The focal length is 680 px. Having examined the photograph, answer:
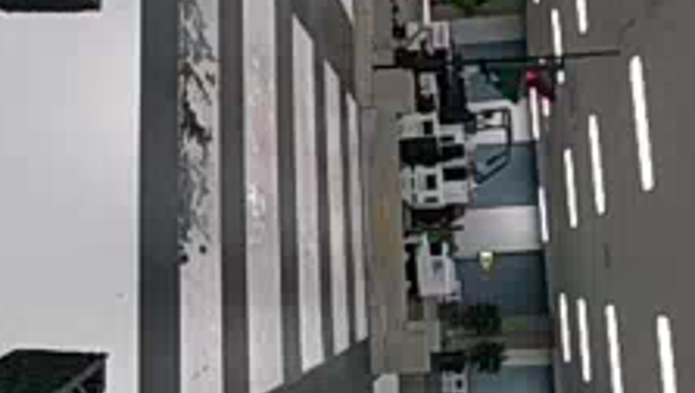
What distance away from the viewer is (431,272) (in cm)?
926.7

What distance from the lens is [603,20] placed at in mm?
7512

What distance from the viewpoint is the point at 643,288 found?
263.75 inches

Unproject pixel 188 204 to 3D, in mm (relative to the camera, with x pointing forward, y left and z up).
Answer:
(2577, 604, -28)

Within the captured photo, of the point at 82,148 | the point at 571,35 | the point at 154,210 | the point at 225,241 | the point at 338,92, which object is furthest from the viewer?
the point at 571,35

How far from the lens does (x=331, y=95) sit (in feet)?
17.897

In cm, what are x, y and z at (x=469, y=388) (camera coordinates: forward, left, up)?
(1496.7, -266.5, -420.5)

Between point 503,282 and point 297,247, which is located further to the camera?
point 503,282

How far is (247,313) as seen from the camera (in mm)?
3175

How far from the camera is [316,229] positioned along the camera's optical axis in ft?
15.104

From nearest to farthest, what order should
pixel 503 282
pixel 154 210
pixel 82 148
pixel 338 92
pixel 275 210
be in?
1. pixel 82 148
2. pixel 154 210
3. pixel 275 210
4. pixel 338 92
5. pixel 503 282

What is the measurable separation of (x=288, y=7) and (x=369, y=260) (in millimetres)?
3153

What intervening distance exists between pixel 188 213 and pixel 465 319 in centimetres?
1307.2

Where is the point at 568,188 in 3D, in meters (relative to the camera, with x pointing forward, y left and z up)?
(11.043, -3.611, 0.134)

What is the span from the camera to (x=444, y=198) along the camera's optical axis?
9805mm

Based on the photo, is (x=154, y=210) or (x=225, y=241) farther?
(x=225, y=241)

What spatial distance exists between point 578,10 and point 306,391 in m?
6.935

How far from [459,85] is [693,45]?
558.6 cm

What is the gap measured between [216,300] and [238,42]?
4.133ft

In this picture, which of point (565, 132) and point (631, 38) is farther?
point (565, 132)

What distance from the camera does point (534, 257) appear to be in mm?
14660

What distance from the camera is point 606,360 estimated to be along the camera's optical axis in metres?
8.878

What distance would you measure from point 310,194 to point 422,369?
9.441ft
